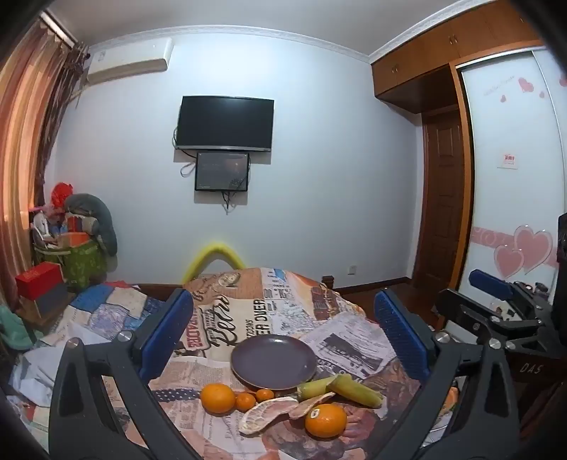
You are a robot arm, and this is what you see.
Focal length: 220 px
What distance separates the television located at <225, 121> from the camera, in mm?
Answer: 1448 mm
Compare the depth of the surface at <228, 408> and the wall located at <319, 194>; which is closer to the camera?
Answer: the surface at <228, 408>
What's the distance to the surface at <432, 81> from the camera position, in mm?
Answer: 1178 mm
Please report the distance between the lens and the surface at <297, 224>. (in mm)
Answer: 1819 mm
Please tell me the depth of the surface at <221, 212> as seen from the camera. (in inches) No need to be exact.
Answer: 64 in
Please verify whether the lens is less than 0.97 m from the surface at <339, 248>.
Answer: no
